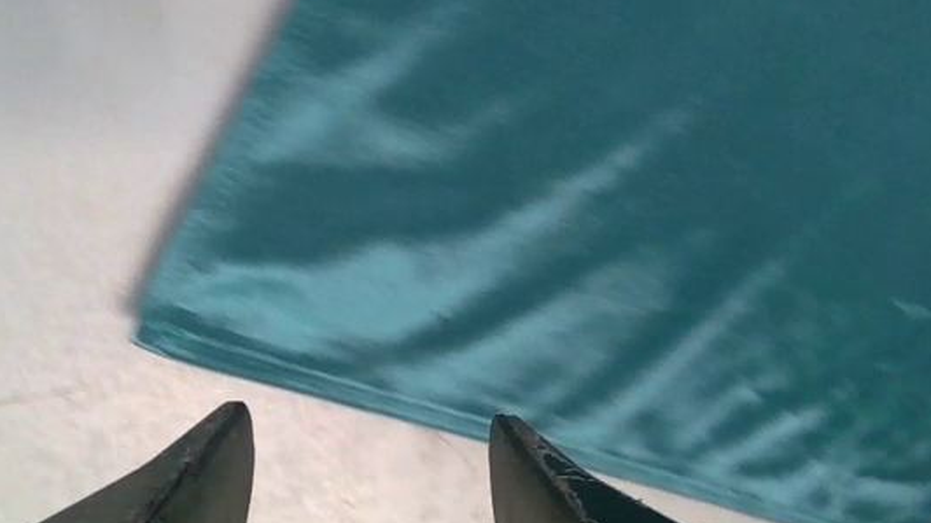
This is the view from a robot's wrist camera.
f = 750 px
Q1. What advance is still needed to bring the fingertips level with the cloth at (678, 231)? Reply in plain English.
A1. Counting only the direction the gripper points, the cloth at (678, 231) is ahead of the jaw tips by 10.1 cm.

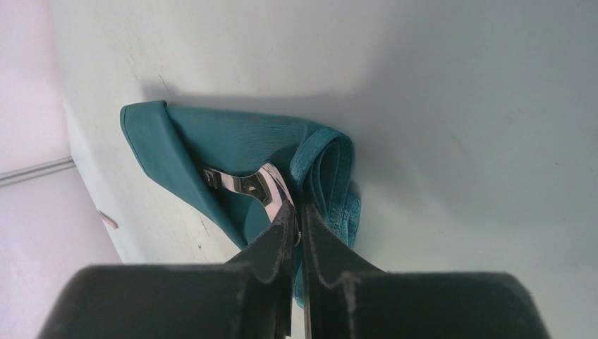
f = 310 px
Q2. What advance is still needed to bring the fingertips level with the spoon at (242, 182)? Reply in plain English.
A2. Counting only the direction the gripper points, the spoon at (242, 182) is ahead of the jaw tips by 3.0 cm.

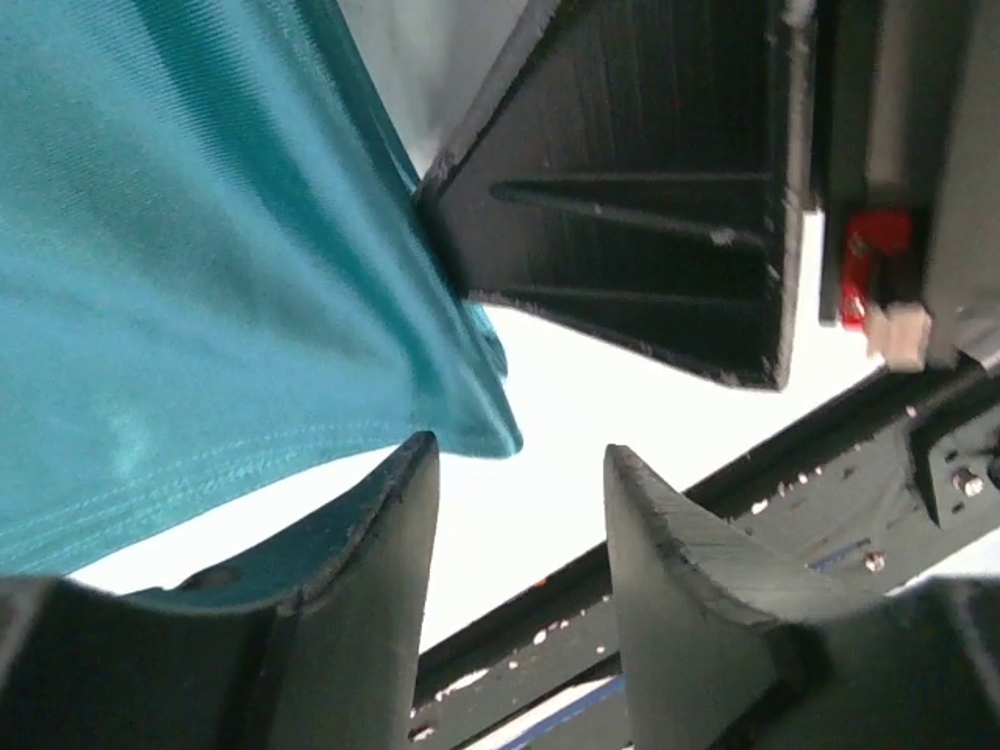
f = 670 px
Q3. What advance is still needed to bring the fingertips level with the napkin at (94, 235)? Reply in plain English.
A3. Counting only the direction the gripper points, the napkin at (94, 235) is ahead of the jaw tips by 3.0 cm.

